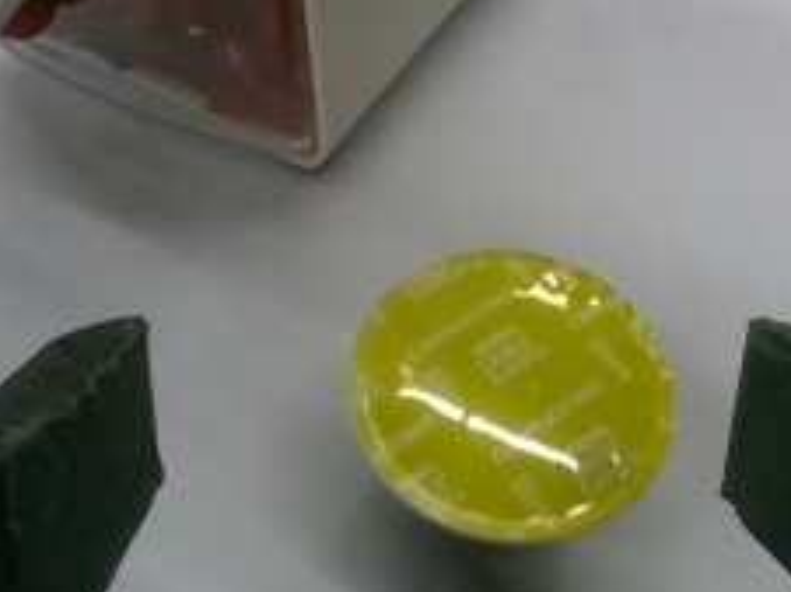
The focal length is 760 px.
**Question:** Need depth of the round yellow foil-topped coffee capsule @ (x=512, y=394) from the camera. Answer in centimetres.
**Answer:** 12.1

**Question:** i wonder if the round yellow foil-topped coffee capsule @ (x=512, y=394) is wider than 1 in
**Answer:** Yes.

